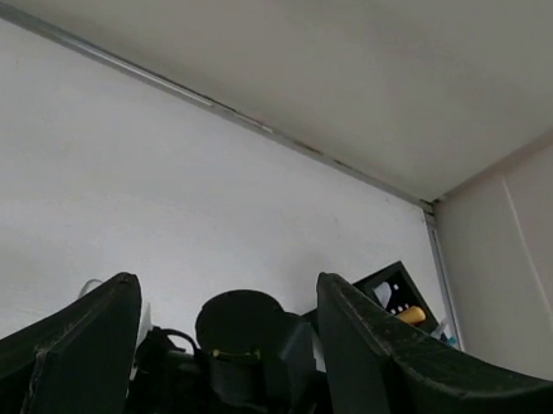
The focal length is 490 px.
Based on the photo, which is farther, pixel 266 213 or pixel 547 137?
pixel 547 137

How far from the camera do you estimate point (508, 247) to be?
960 mm

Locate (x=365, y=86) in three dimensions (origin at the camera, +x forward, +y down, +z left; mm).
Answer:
(817, -195, -144)

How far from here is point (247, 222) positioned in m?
0.727

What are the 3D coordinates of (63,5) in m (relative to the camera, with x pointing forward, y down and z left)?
(0.655, -0.271, 0.287)

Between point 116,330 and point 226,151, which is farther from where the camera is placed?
point 226,151

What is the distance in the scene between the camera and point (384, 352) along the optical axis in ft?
0.278

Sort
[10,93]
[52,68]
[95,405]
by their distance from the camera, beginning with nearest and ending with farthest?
1. [95,405]
2. [10,93]
3. [52,68]

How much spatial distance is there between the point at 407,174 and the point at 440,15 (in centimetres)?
37.0

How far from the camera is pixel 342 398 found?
109mm

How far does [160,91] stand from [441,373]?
2.396ft

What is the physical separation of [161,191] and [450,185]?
0.664 m

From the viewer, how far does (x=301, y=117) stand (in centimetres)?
86.8

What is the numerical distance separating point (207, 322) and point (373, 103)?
2.077 feet

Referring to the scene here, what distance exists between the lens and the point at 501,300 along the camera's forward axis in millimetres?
935

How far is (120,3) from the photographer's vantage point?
0.660m

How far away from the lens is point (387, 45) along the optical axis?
0.752m

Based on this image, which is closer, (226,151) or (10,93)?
(10,93)

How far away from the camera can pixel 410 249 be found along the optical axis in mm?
955

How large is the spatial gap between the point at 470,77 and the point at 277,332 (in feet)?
2.190

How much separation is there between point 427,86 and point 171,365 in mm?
650

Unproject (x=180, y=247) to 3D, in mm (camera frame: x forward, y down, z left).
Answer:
(633, 52, 125)

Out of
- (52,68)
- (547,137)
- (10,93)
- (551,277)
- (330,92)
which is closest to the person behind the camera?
(10,93)
